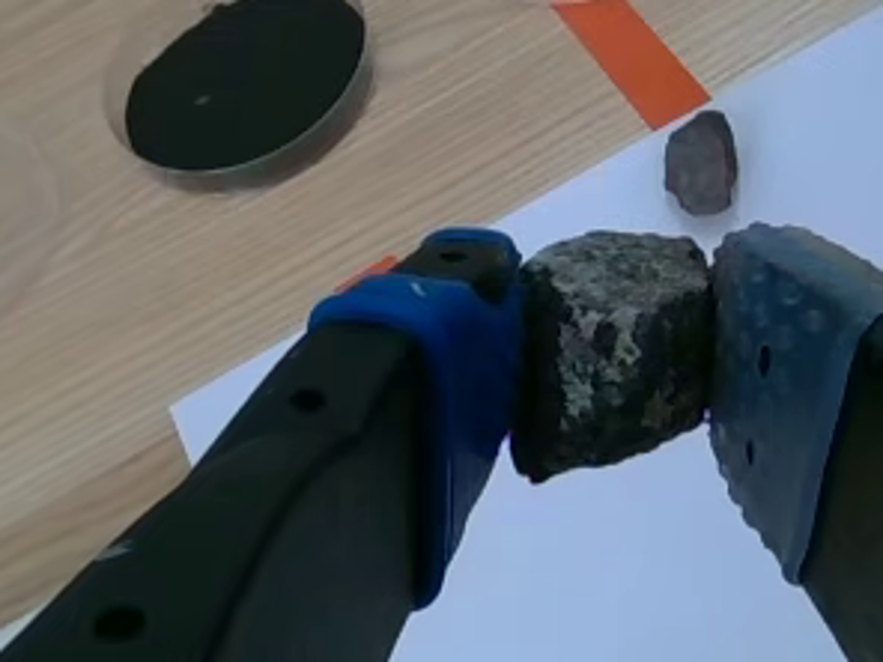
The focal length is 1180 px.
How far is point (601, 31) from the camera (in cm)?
36.1
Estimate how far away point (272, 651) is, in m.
0.086
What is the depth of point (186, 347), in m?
0.332
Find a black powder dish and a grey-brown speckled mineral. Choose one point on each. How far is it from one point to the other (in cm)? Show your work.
Black powder dish: at (258, 84), depth ≈ 37.4 cm
Grey-brown speckled mineral: at (616, 359), depth ≈ 13.9 cm
Offset across the image ≈ 11.8 cm
Depth offset = 37.4 − 13.9 = 23.5 cm
Total distance = √(offset across the image² + depth offset²) = √(11.8² + 23.5²) = 26.3 cm
